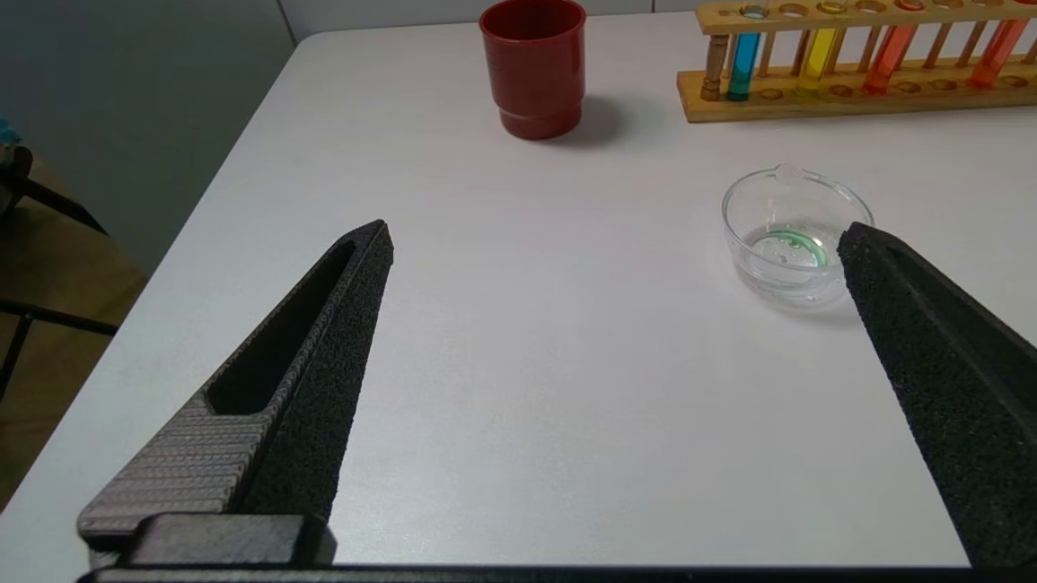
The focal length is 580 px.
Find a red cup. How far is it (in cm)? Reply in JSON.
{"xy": [532, 25], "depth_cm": 48.2}
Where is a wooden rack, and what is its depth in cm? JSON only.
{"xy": [927, 83], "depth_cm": 49.5}
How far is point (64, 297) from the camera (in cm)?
146.2
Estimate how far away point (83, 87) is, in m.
0.712
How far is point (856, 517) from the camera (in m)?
0.268
